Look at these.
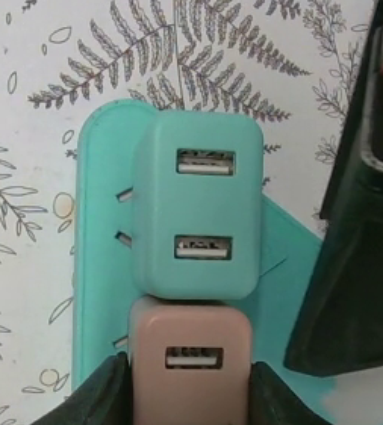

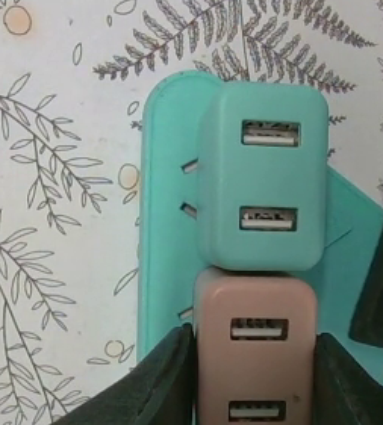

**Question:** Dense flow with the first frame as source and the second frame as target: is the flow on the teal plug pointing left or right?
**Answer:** right

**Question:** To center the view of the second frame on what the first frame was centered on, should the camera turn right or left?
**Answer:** right

